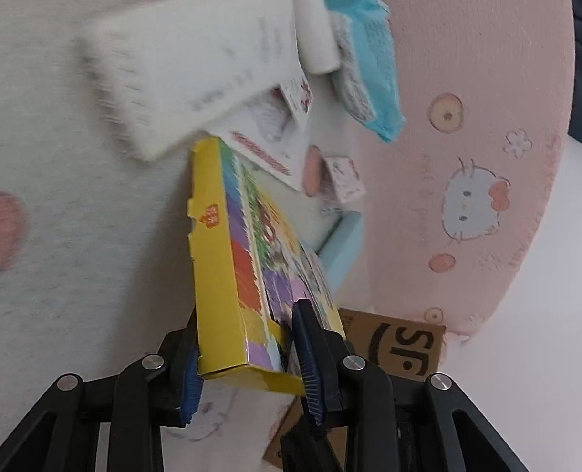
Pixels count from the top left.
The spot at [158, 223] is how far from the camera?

141 mm

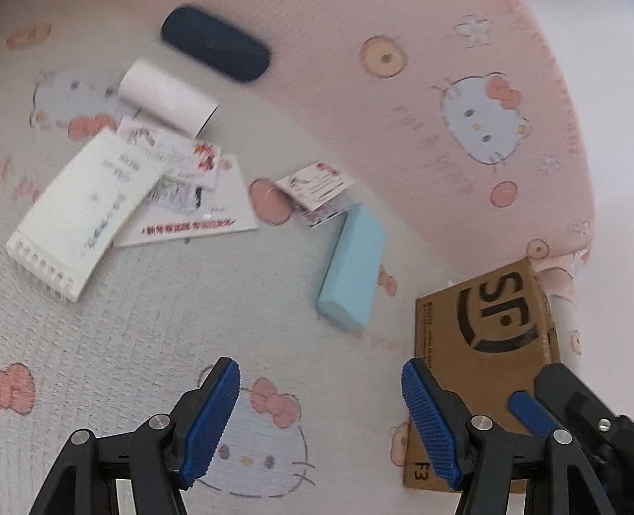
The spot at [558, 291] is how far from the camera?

518 mm

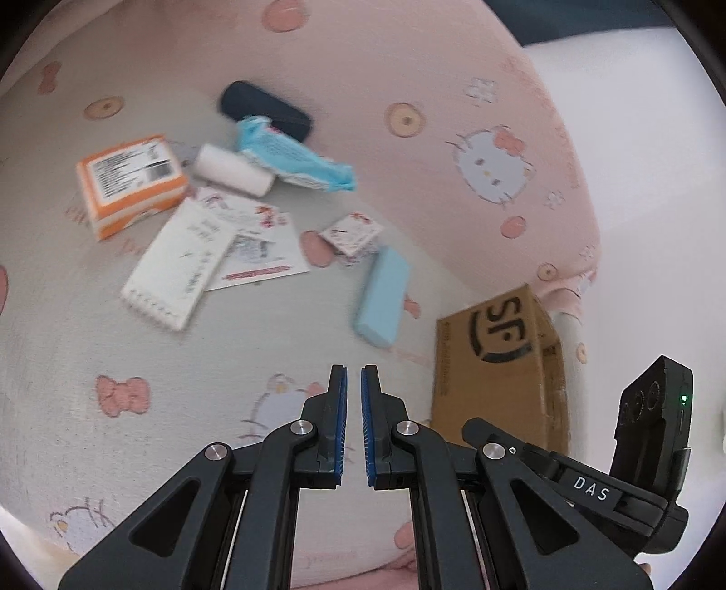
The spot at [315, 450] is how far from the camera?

73 mm

